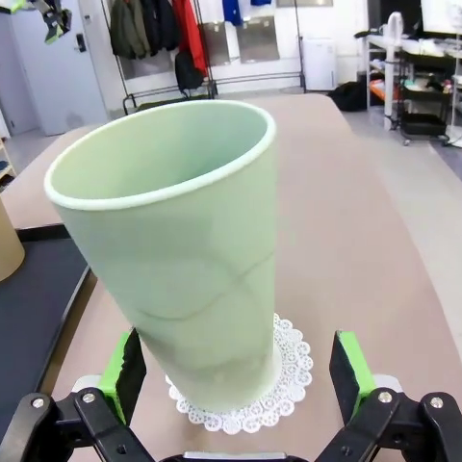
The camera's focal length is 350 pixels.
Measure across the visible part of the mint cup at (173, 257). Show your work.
Real size ≈ 6.8 cm
Edges: (86, 259), (273, 255)
Size in pixels = √((273 − 86)² + (259 − 255)²) = 187 px
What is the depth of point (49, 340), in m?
0.254
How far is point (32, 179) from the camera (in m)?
0.531
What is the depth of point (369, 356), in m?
0.208
